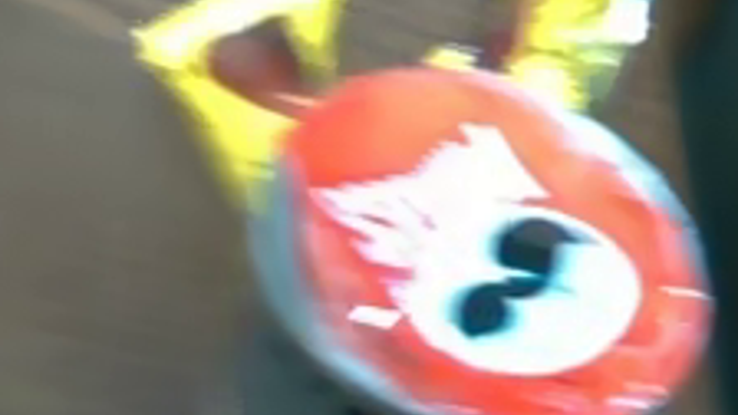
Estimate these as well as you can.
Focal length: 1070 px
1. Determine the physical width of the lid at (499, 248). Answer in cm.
6.8 cm
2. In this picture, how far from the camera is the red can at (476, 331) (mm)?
151 mm
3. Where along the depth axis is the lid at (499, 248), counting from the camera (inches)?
6.4 in
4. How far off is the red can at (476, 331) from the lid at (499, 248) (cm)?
1.7 cm
